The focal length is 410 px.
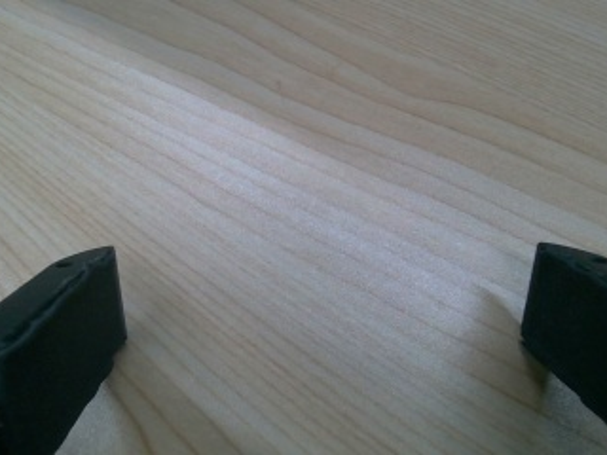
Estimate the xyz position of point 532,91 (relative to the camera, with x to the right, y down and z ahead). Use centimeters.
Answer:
(8.3, -4.9, 15.3)

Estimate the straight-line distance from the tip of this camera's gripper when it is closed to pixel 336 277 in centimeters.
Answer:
1.1

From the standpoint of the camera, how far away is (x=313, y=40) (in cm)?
16.1

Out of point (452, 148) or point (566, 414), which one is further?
point (452, 148)

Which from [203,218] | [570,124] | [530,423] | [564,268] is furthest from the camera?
[570,124]

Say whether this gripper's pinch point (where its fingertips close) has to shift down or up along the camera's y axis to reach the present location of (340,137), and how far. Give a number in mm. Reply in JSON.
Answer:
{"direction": "up", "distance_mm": 37}

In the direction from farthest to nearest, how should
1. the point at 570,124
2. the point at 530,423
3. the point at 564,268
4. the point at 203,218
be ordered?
the point at 570,124, the point at 203,218, the point at 530,423, the point at 564,268

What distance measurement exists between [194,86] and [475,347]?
12.4 cm

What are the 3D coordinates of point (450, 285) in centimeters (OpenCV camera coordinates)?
(4.1, 1.6, 11.8)

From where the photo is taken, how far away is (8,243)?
117 mm

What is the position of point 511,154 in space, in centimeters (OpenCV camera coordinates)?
(6.9, -2.4, 14.0)

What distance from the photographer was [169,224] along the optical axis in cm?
12.3

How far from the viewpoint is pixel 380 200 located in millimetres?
130

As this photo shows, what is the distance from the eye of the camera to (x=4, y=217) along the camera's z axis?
121 millimetres

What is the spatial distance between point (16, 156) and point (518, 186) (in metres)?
0.16

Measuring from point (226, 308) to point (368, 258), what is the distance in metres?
0.04

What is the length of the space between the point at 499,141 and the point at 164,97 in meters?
0.12

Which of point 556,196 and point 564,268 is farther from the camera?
point 556,196

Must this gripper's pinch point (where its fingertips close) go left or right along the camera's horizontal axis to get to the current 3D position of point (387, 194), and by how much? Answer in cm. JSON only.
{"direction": "right", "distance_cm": 2.2}

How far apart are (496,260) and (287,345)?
65mm

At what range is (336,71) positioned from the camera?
0.15 metres

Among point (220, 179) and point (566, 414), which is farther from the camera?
point (220, 179)

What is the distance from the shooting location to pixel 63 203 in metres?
0.12

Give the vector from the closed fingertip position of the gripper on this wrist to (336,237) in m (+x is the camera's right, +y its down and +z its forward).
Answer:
(0.006, -0.003, 0.011)

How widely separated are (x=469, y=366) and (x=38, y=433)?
0.10m

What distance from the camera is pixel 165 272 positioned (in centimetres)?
11.6

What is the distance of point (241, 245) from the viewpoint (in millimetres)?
121
